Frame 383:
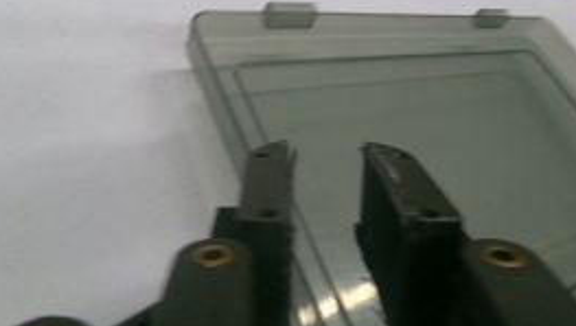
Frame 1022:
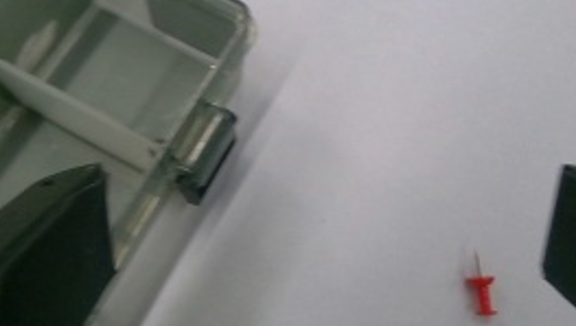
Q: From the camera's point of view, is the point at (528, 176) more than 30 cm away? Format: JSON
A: {"estimate": false}
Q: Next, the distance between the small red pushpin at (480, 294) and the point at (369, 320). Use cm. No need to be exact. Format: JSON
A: {"estimate_cm": 4}
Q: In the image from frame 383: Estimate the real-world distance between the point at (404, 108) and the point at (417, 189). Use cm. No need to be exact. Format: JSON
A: {"estimate_cm": 13}
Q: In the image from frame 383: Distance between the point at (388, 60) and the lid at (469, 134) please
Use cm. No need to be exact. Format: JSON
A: {"estimate_cm": 5}
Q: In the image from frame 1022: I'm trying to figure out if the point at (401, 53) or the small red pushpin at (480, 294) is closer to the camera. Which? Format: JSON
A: {"estimate": "small red pushpin at (480, 294)"}
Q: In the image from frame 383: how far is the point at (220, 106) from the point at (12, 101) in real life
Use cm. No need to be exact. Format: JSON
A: {"estimate_cm": 6}
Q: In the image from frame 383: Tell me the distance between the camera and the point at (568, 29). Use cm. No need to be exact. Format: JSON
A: {"estimate_cm": 32}
